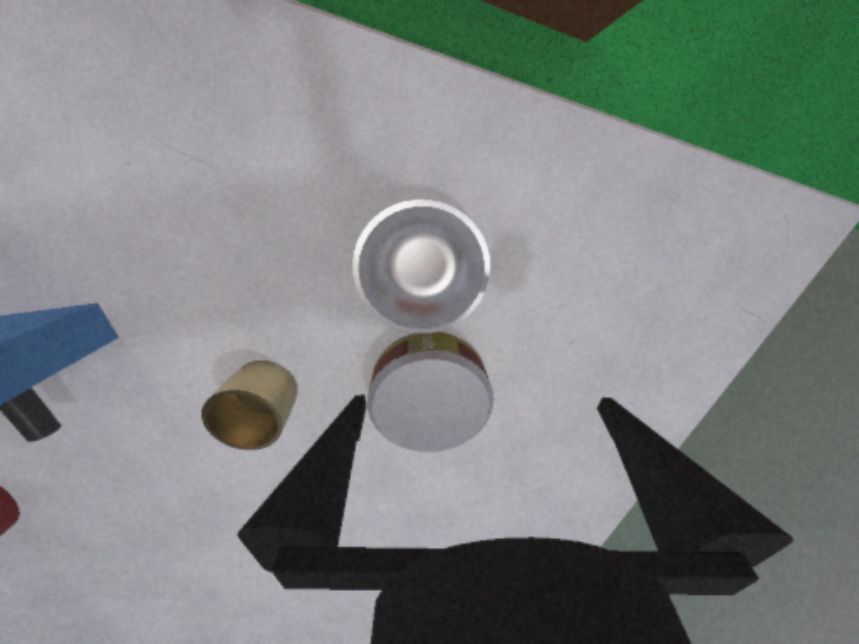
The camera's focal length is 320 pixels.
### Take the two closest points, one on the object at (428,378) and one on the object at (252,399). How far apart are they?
roughly 2.1 in

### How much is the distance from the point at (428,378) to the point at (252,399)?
roughly 5.4 in

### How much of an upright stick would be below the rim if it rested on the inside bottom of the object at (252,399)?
roughly 1.2 in

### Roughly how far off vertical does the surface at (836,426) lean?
roughly 0°

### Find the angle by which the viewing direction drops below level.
roughly 65°

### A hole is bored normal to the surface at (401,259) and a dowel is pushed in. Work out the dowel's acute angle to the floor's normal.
roughly 0°

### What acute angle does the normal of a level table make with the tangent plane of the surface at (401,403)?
roughly 90°

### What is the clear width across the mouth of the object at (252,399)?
roughly 1.7 in

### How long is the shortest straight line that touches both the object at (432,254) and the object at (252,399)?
roughly 3.4 in

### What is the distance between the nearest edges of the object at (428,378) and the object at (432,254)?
roughly 0.3 in

